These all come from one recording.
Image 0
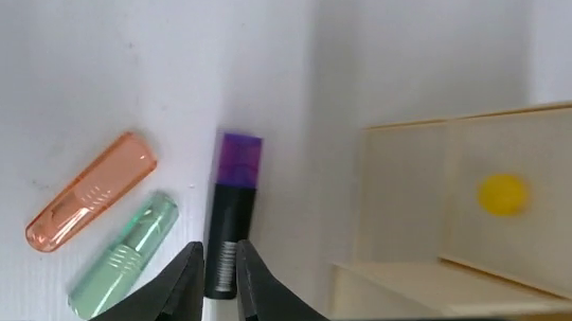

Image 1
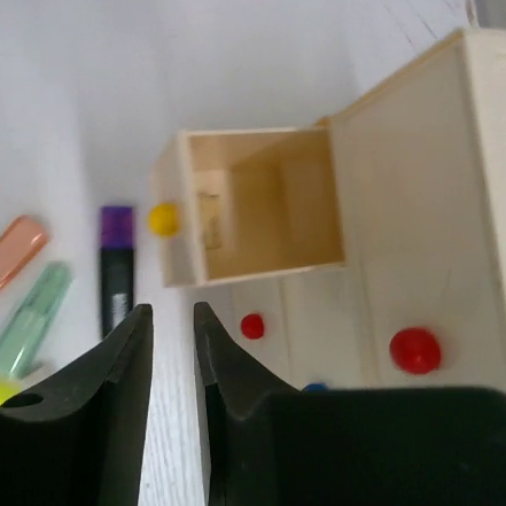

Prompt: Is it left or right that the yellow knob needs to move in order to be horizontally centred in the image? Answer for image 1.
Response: right

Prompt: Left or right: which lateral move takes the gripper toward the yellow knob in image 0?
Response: right

